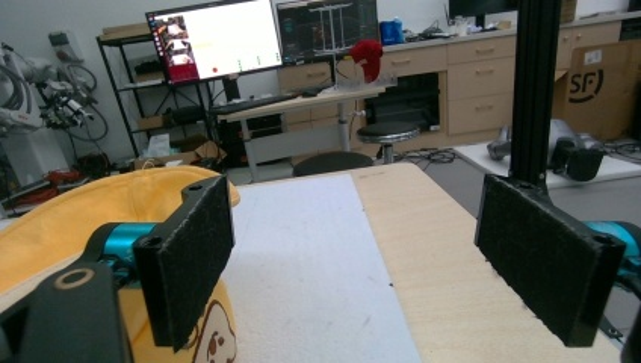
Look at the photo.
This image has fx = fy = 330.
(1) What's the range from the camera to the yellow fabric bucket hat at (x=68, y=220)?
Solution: 21.8 centimeters
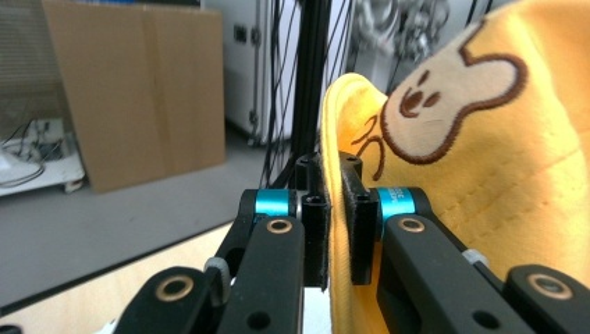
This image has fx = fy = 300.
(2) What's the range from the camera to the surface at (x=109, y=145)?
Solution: 152.1 centimeters
